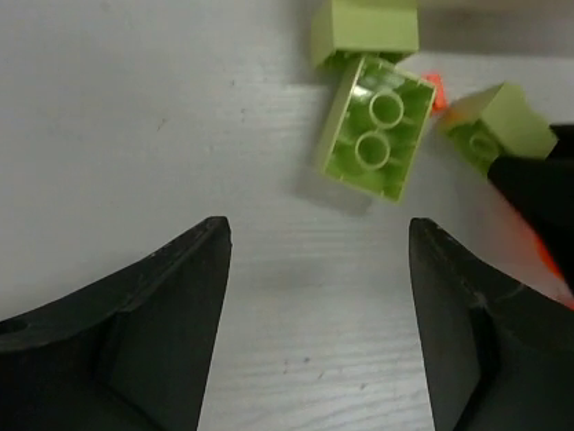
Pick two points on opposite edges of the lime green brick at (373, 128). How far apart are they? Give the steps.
Real span ≈ 4.6 cm
Edges: (354, 186), (395, 68)
Apparent span = √((395 − 354)² + (186 − 68)²) = 125 px
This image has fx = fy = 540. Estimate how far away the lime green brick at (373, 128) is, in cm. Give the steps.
Depth = focal length × real span ÷ apparent span = 540 × 4.6 ÷ 125 = 19.9 cm
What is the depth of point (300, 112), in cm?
20.8
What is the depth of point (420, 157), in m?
0.222
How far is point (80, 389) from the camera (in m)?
0.066
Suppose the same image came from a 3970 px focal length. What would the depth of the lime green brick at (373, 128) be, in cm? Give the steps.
Depth = focal length × real span ÷ apparent span = 3970 × 4.6 ÷ 125 = 146.1 cm
